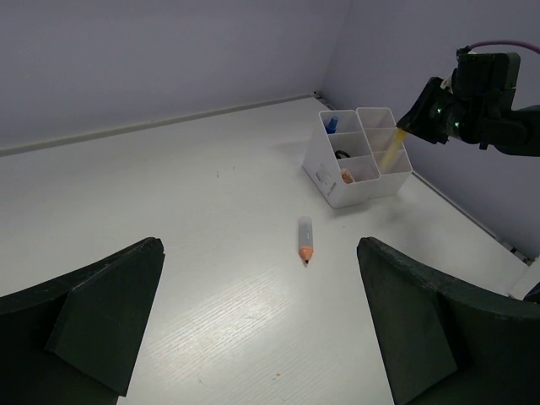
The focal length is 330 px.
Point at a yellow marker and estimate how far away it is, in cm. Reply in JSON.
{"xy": [386, 160], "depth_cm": 71.4}
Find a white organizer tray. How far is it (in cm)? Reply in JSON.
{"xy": [366, 130], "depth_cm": 69.8}
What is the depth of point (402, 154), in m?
0.718
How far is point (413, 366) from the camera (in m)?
0.095
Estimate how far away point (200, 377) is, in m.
0.401
